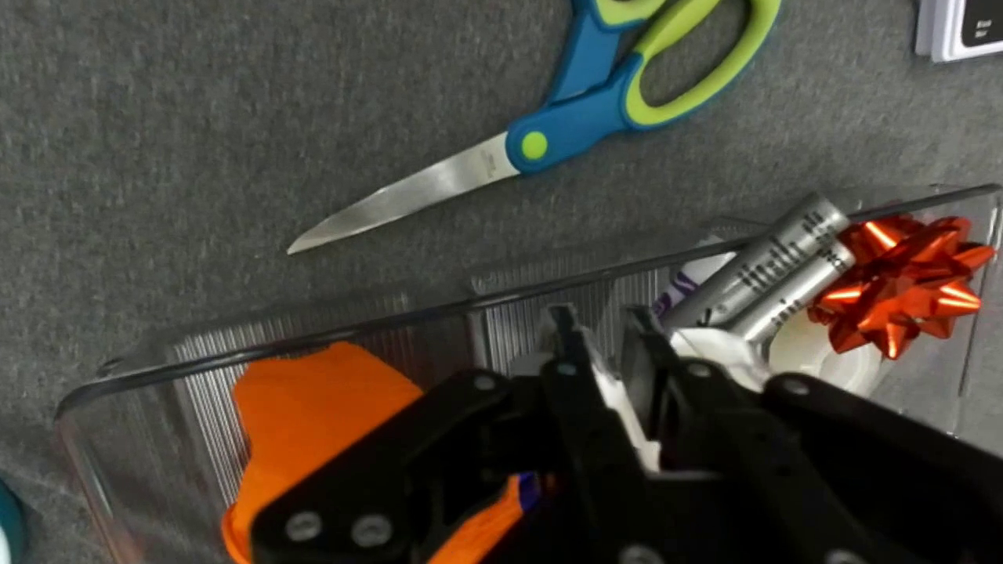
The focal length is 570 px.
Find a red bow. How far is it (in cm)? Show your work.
Location: (901, 283)
Edge pixels: (901, 216), (901, 355)
Size in pixels = 355 − 216 = 139 px
Physical size ≈ 5.3 cm
Depth = focal length × physical size / size in pixels = 570 × 5.3 / 139 = 21.7 cm
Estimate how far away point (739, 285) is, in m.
0.192
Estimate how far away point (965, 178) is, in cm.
30.0
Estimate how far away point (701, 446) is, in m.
0.110
